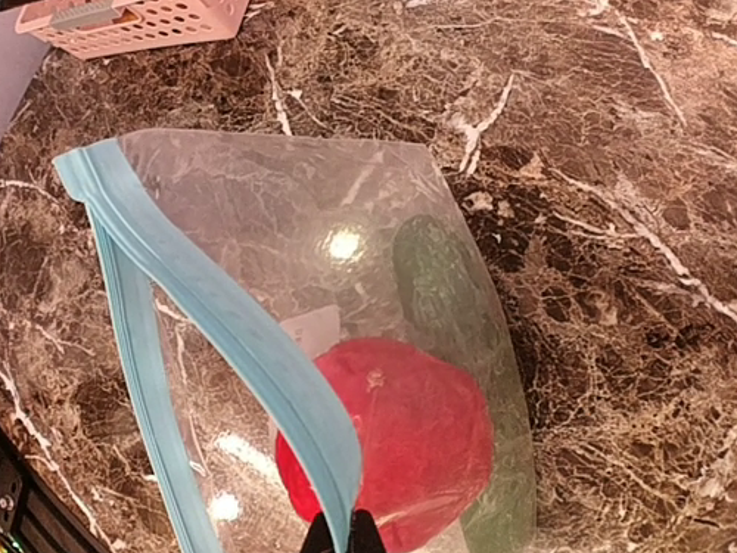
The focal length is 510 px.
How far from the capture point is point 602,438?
23.1 cm

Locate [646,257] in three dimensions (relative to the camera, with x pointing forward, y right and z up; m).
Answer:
(0.239, 0.147, 0.010)

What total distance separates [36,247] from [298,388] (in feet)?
1.35

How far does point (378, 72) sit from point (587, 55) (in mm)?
132

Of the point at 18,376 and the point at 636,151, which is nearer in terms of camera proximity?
the point at 636,151

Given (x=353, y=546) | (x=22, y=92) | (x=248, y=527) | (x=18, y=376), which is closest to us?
(x=353, y=546)

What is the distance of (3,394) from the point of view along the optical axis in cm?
36.4

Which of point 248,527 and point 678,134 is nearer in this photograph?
point 678,134

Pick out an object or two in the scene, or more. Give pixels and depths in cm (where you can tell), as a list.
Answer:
- red fruit (407, 429)
- clear zip-top bag (252, 201)
- teal zipper strip (221, 307): 8.8 cm

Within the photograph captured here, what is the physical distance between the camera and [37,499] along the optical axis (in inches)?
13.06

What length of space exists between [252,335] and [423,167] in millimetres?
218

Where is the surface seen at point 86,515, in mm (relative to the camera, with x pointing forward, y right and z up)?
(314, -213, -184)

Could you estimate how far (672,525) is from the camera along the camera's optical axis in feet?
0.69

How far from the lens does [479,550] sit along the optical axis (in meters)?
0.23

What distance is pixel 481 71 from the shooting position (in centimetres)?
28.5

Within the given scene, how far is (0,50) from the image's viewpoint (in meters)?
0.42

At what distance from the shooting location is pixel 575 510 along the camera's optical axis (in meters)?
0.23

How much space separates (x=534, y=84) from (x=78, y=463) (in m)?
0.41
